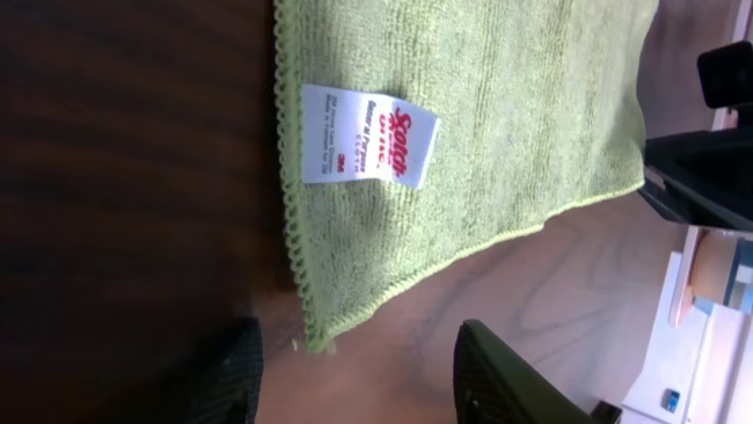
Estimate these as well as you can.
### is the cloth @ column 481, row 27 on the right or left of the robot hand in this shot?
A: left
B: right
B

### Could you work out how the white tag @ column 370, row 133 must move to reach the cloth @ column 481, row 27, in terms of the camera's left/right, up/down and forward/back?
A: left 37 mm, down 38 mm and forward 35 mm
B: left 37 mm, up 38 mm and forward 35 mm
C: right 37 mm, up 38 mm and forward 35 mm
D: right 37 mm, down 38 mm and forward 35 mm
C

